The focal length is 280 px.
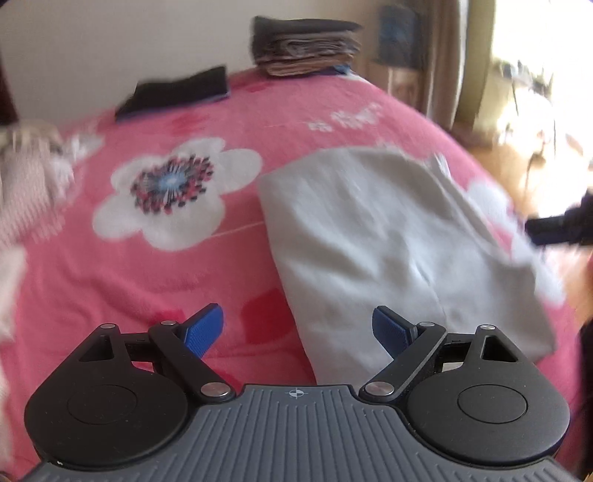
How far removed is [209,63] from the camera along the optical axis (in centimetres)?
121.9

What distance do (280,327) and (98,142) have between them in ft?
1.99

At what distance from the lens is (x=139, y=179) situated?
368 millimetres

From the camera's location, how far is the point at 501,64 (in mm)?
1063

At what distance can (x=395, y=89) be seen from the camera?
1315 mm

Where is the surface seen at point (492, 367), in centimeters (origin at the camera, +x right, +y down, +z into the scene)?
(5.7, 3.6, 6.0)

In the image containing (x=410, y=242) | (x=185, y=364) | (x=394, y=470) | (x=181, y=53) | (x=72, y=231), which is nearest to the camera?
(x=394, y=470)

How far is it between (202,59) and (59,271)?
1.41m

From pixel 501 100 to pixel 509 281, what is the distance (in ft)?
6.11

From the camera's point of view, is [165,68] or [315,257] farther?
[165,68]

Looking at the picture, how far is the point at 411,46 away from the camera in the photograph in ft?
3.74

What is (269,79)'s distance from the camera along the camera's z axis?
0.63m

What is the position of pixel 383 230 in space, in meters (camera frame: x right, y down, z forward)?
(0.081, -0.014, 0.246)

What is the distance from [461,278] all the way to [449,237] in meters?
0.04

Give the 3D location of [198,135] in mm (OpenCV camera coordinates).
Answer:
(-171, -195, 447)

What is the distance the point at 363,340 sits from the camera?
18.4cm

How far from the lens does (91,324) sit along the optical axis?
215mm

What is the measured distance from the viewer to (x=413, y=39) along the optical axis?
43.55 inches

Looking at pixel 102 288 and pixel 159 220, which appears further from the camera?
pixel 159 220

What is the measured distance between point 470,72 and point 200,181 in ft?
5.79

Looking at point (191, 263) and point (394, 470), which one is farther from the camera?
point (191, 263)

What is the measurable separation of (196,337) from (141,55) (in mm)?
1617

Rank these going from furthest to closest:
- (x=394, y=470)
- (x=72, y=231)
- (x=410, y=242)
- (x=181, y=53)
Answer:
(x=181, y=53), (x=72, y=231), (x=410, y=242), (x=394, y=470)
